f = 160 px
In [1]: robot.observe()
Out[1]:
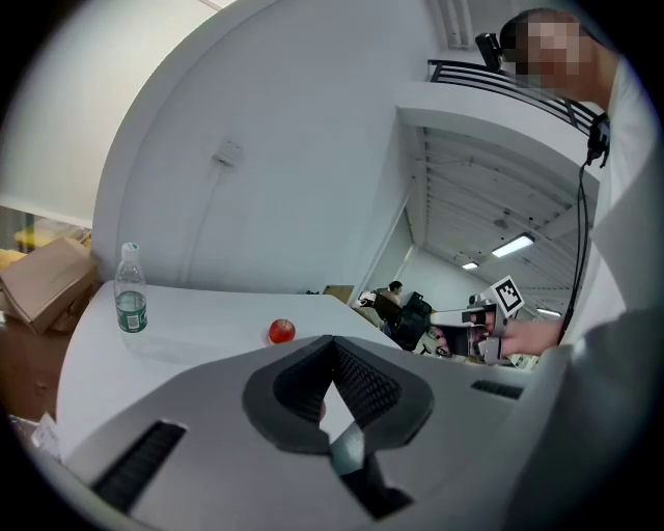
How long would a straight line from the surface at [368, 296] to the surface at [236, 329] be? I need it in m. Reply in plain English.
Close to 2.9 meters.
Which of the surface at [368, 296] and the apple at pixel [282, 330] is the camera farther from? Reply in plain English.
The surface at [368, 296] lies farther out.
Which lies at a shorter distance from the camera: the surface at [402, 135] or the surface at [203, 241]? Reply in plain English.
It looks like the surface at [203, 241] is nearer.
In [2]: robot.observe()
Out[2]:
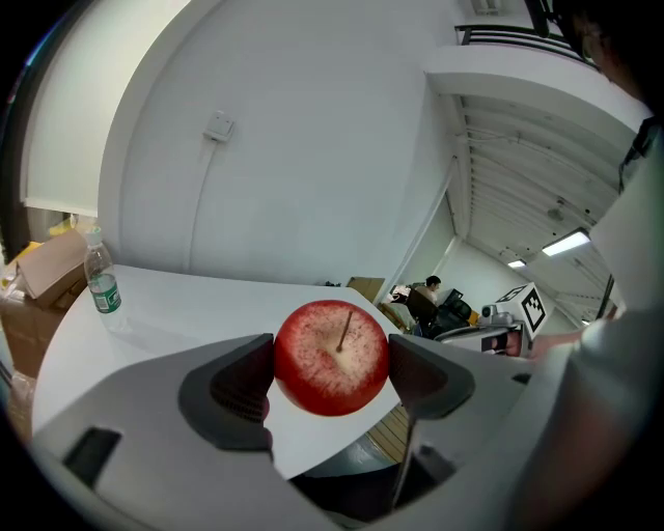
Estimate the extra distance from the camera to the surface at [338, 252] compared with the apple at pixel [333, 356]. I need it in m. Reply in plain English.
It's 0.9 meters deeper.
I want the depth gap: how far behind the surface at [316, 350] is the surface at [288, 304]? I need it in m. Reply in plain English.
Estimated 0.5 meters.
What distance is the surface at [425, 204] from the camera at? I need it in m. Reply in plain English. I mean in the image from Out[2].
Maybe 1.5 meters.
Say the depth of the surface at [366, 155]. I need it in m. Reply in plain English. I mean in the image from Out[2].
Its depth is about 0.7 meters.
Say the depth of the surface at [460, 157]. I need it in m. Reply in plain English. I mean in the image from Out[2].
Maybe 1.4 meters.
